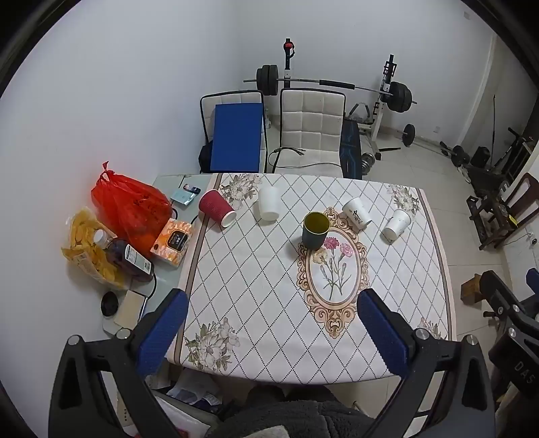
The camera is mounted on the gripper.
- Toward the red ribbed paper cup at 212,204: must the white cup at 354,209 shift left or right in the frame?
- Left.
- To end up at the bottle at 120,253, should the white cup at 354,209 be nudged left or right?
- Left.
- For a robot that picked up the white cup at 354,209, which way would it carry it to reach the red bag at 131,207, left or right in the frame?
- Left.
- width of the red ribbed paper cup at 212,204 more than 5 cm? Answer yes or no.
- Yes.
